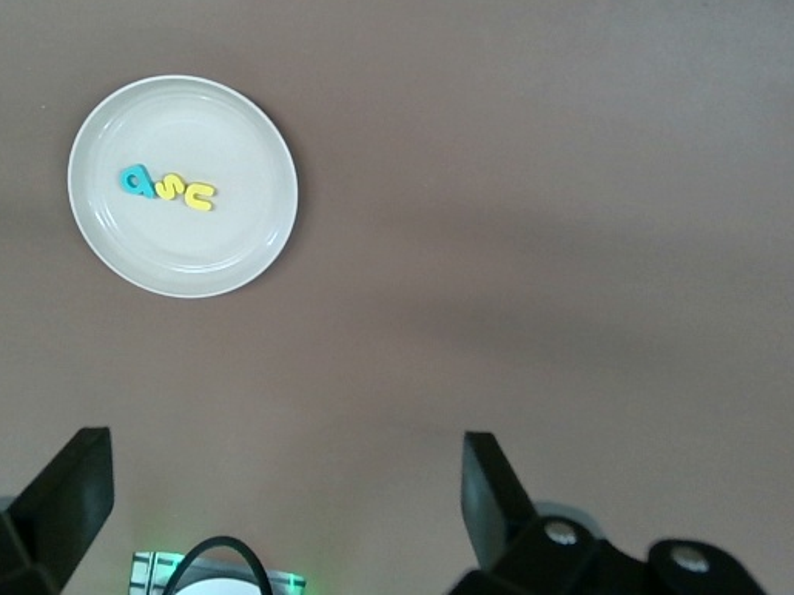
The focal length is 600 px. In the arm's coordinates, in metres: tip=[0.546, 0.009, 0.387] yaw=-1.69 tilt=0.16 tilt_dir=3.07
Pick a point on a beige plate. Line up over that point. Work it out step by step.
Beige plate: pixel (236, 242)
Spot straight below the gripper: (311, 176)
Gap right in the image ~ -0.071 m
Gap up in the image ~ -0.060 m
Image right, in the arm's axes = (cos(yaw), sin(yaw)) = (cos(-1.69), sin(-1.69)) = (-0.119, -0.993)
Image up, in the arm's axes = (-sin(yaw), cos(yaw)) = (0.993, -0.119)
Move = gap right * image right + gap up * image up = -0.071 * (-0.119, -0.993) + (-0.060) * (0.993, -0.119) = (-0.051, 0.078) m
Target = tip + move = (0.546, 0.009) + (-0.051, 0.078) = (0.495, 0.087) m
Length of the move = sqrt((-0.051)**2 + 0.078**2) = 0.093 m
Lined up already (within 0.02 m)? 0.093 >= 0.02, so no
